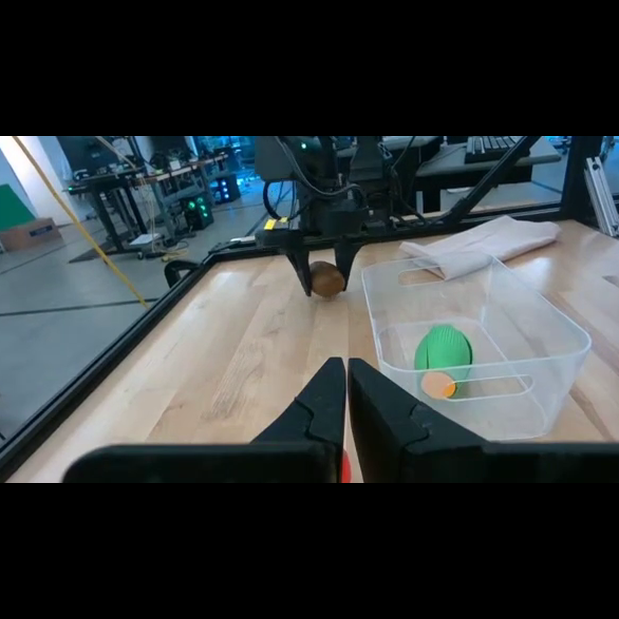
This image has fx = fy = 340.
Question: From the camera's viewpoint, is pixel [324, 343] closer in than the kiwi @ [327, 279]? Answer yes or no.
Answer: Yes

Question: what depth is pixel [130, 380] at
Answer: 41.3 cm

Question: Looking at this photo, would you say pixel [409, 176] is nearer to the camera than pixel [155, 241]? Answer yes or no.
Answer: Yes

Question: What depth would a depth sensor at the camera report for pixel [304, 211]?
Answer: 45.9 cm

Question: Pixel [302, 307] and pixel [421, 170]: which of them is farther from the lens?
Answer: Pixel [421, 170]

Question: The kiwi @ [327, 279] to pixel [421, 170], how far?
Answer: 69.8 cm

